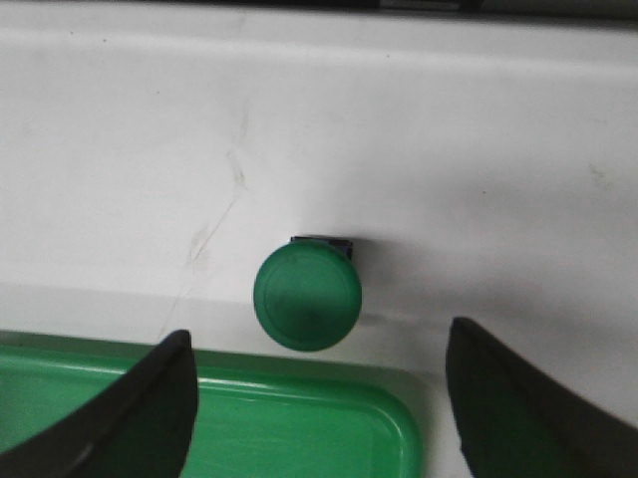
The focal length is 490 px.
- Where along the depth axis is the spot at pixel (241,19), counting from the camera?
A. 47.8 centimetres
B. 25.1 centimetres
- B. 25.1 centimetres
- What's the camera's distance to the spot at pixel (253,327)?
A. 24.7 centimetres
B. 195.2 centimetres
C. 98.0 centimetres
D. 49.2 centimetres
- A. 24.7 centimetres
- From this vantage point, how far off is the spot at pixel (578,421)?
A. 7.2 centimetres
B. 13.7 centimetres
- A. 7.2 centimetres
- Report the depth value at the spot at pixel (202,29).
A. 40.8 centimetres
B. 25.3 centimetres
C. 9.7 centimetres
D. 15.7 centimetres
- B. 25.3 centimetres
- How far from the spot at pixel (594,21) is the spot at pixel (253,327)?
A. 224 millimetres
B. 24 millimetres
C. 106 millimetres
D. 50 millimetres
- A. 224 millimetres
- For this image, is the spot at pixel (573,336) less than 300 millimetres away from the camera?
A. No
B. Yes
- B. Yes
